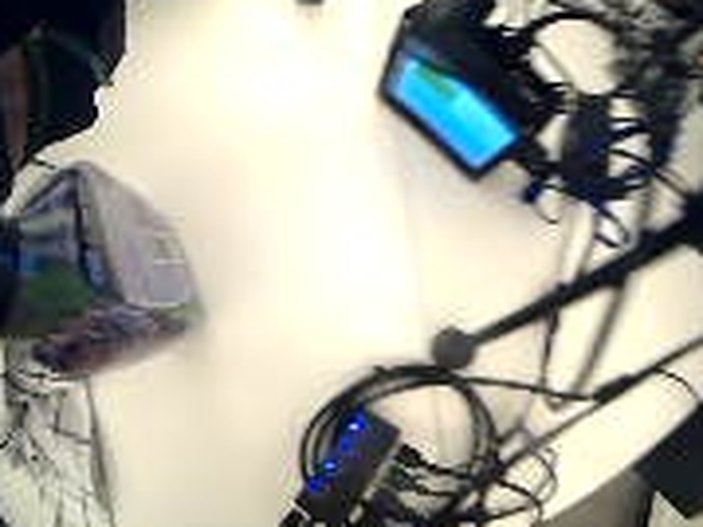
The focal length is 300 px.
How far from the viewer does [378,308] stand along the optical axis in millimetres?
239

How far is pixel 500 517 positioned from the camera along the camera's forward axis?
204 millimetres

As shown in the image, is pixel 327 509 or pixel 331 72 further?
pixel 331 72

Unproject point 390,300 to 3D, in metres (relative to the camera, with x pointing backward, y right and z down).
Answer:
(-0.241, 0.032, 0.031)

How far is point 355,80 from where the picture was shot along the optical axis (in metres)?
0.27

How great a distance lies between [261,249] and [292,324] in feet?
0.21

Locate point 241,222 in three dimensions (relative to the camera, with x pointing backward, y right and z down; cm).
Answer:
(-24.3, -9.1, -3.4)

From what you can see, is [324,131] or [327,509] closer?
[327,509]

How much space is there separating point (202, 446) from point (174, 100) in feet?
1.04

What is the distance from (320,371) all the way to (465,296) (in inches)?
5.46

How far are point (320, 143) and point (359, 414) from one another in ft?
0.75

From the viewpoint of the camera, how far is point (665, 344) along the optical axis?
25.2cm

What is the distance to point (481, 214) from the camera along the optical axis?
257 mm

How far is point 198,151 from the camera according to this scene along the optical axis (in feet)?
0.82

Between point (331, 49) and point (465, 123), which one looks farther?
point (331, 49)

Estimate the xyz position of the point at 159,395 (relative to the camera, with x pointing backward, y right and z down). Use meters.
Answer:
(-0.218, -0.168, 0.106)

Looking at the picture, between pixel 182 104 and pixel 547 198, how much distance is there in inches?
15.03

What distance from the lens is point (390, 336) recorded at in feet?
0.78

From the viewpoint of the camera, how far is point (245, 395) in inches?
8.79

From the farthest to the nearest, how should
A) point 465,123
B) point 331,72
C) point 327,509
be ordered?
point 331,72 → point 465,123 → point 327,509

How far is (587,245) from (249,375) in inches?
14.06

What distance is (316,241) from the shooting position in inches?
9.62

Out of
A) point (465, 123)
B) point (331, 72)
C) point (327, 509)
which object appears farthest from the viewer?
point (331, 72)
